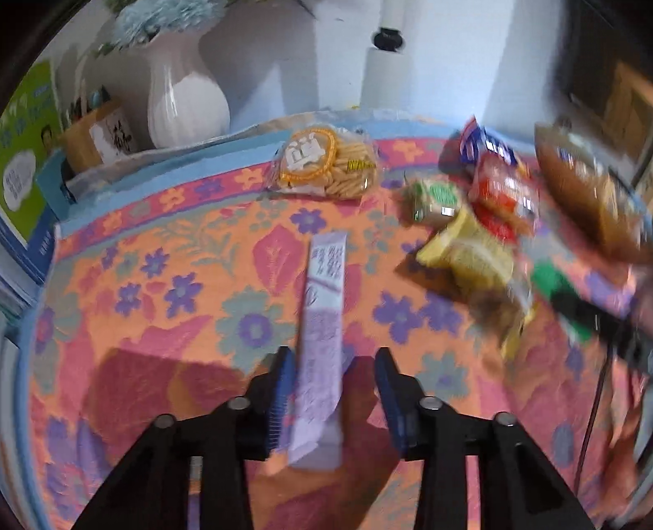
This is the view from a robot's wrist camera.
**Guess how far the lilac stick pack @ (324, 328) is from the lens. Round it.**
13 centimetres

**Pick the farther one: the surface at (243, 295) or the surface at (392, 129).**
The surface at (392, 129)

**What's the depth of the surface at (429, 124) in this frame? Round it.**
25 centimetres

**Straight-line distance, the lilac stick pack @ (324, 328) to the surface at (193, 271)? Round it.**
10 centimetres

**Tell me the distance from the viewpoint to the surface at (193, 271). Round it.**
16 centimetres

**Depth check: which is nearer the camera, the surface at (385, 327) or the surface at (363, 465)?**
The surface at (363, 465)

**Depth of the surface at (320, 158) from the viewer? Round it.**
17 centimetres

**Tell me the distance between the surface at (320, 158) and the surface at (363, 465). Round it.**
19 centimetres

